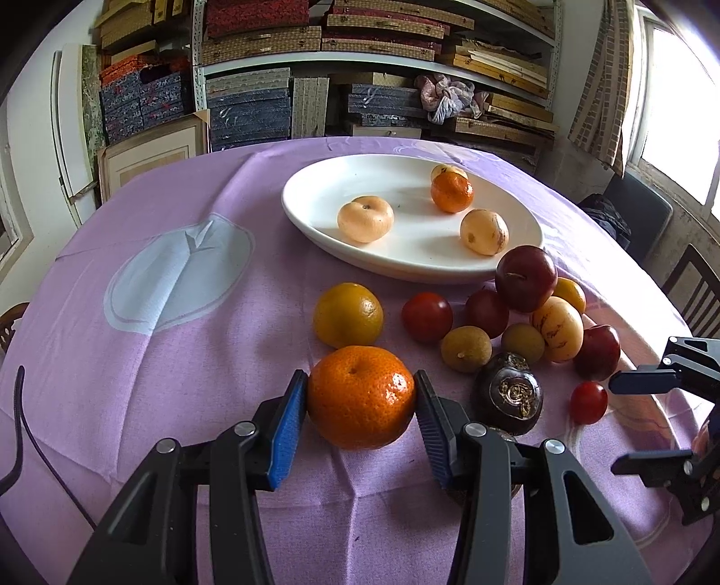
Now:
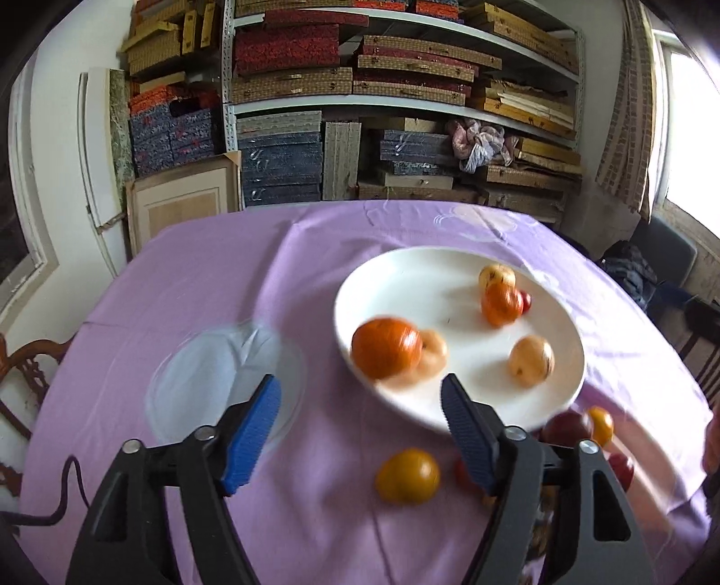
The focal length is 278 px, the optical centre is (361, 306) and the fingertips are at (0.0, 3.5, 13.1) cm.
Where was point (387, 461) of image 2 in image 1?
[323, 297]
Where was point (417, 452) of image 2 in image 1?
[358, 287]
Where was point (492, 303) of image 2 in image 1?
[440, 189]
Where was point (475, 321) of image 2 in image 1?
[427, 209]
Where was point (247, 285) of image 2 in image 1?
[208, 198]
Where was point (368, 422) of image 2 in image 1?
[311, 283]
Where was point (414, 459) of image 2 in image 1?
[353, 292]
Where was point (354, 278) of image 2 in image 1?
[304, 171]
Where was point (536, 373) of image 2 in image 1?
[488, 238]
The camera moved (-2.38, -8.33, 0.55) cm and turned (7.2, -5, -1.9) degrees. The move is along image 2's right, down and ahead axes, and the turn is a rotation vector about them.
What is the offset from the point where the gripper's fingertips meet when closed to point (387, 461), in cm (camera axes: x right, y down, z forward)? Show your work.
Match in image 1: (323, 297)
Lens distortion: too large to triangulate
Depth by eye ≈ 15.4 cm
Right of the camera ≈ 1.6 cm
Down from the camera ≈ 9.6 cm
From the fingertips = (right, down, depth) - fingertips = (1.6, 9.6, 15.4) - (0.0, 3.5, 13.1) = (1.6, 6.1, 2.3) cm
Between the fingers? no
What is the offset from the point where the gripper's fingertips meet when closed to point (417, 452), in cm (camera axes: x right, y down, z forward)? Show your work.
Match in image 1: (358, 287)
Lens distortion: too large to triangulate
Depth by eye ≈ 15.4 cm
Right of the camera ≈ 3.5 cm
Down from the camera ≈ 9.1 cm
From the fingertips = (right, down, depth) - fingertips = (3.5, 9.1, 15.4) - (0.0, 3.5, 13.1) = (3.5, 5.6, 2.3) cm
Between the fingers? no
